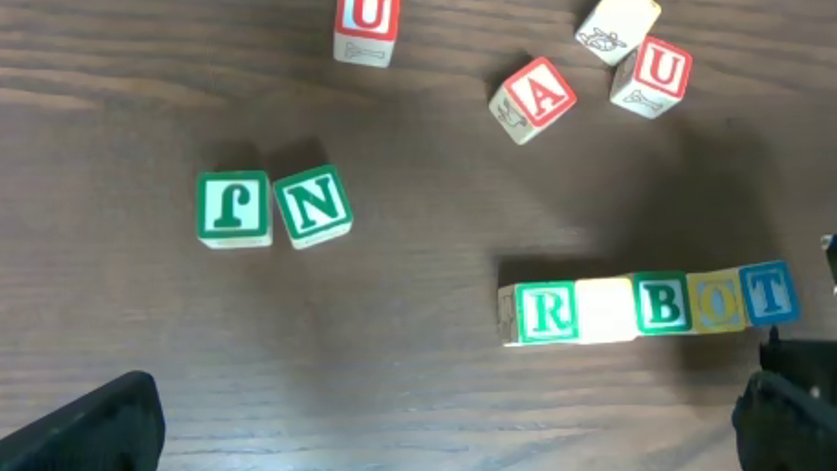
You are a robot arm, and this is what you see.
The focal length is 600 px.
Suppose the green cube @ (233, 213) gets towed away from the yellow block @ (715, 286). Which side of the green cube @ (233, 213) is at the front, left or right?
left
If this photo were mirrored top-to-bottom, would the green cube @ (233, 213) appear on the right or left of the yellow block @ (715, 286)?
left
